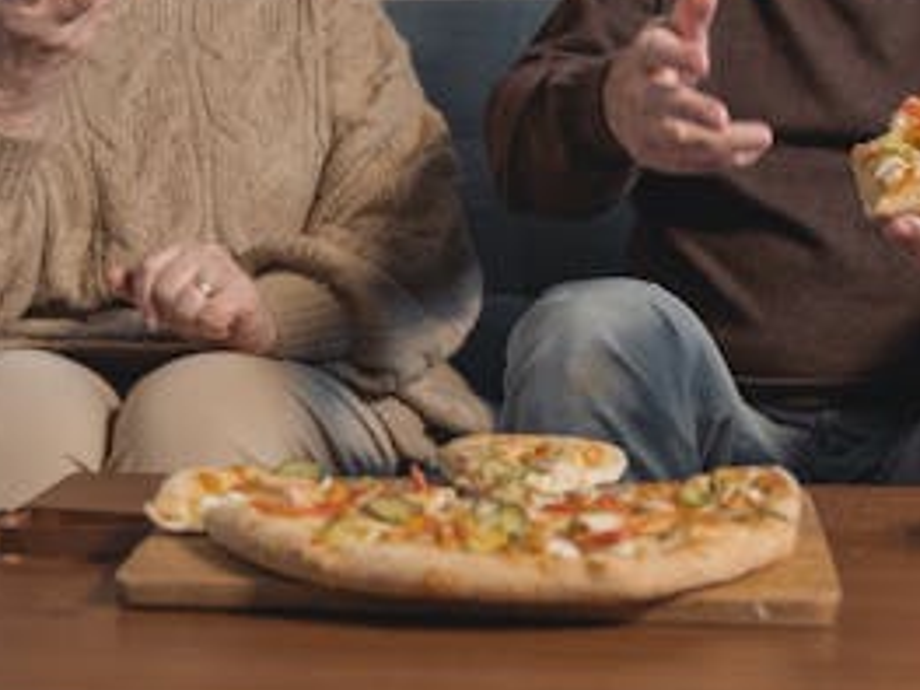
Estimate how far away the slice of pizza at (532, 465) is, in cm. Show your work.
Edge pixels: (437, 464), (628, 467)
True size ≈ 10.7 cm
Size in pixels = √((628 - 437)² + (467 - 464)²) = 191 px
Focal length ≈ 2170 px
Distance from the camera = focal length × true size / size in pixels = 2170 × 10.7 / 191 = 121.6 cm
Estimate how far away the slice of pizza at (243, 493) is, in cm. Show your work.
Edge pixels: (145, 513), (346, 480)
True size ≈ 10.7 cm
Size in pixels = √((346 - 145)² + (513 - 480)²) = 204 px
Distance from the camera = focal length × true size / size in pixels = 2170 × 10.7 / 204 = 113.8 cm
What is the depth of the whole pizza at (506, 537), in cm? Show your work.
Edge pixels: (213, 545), (804, 526)
True size ≈ 27.8 cm
Size in pixels = √((804 - 213)² + (545 - 526)²) = 591 px
Distance from the camera = focal length × true size / size in pixels = 2170 × 27.8 / 591 = 102.1 cm
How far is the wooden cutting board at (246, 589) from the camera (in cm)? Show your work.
Edge pixels: (122, 598), (834, 562)
True size ≈ 33.7 cm
Size in pixels = √((834 - 122)² + (598 - 562)²) = 713 px
Distance from the camera = focal length × true size / size in pixels = 2170 × 33.7 / 713 = 102.6 cm
